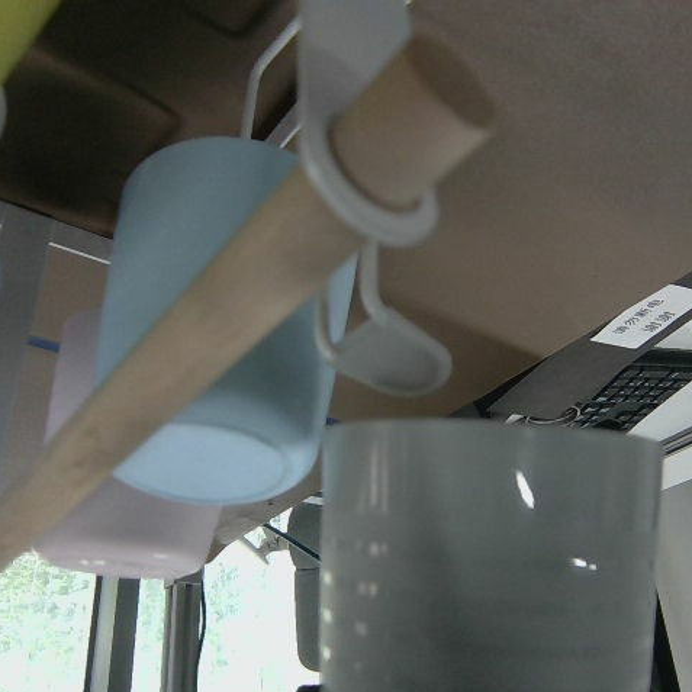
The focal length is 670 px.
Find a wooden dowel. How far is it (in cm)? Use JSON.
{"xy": [212, 334], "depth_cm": 9.7}
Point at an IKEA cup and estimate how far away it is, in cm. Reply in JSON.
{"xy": [489, 567], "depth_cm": 10.4}
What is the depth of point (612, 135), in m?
0.305
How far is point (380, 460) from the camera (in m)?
0.112
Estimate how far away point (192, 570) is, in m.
0.237
